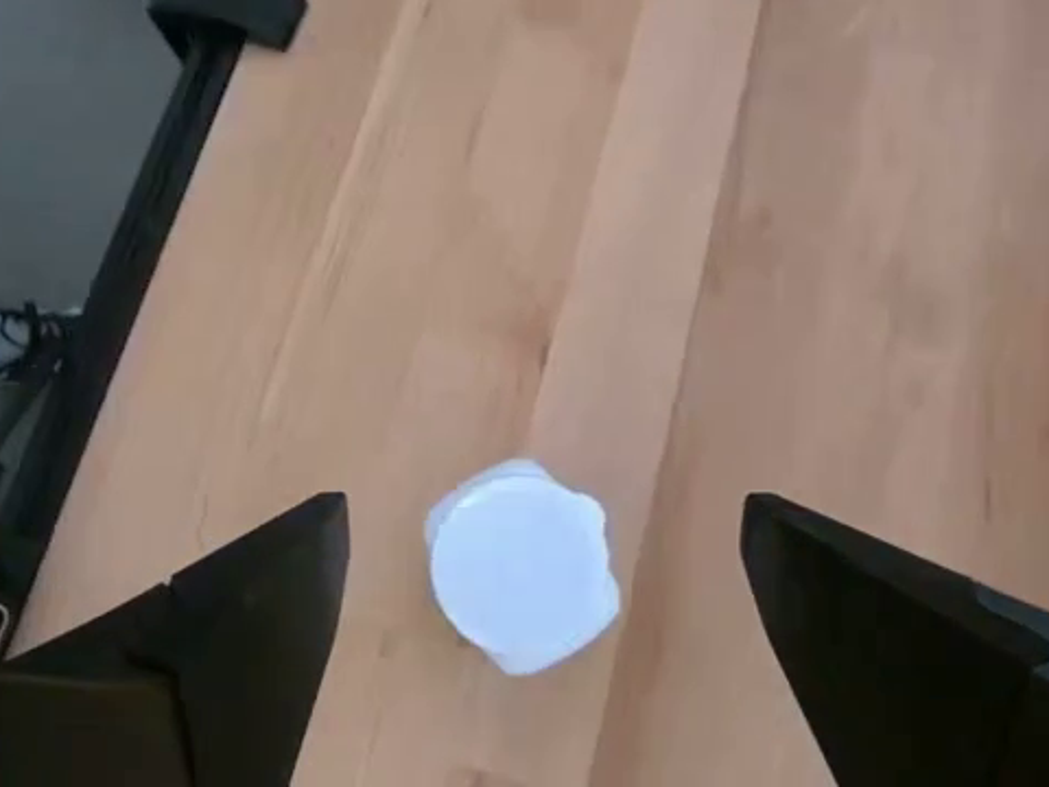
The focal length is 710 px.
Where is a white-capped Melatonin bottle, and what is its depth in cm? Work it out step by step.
Position in the image: (525, 573)
Edge pixels: (472, 479), (577, 650)
Apparent size = √((577 - 472)² + (650 - 479)²) = 201 px
Actual size ≈ 4.5 cm
Distance from the camera = focal length × actual size / apparent size = 710 × 4.5 / 201 = 15.9 cm
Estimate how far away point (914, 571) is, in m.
0.08
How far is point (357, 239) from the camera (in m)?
0.26
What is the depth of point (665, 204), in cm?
26.1
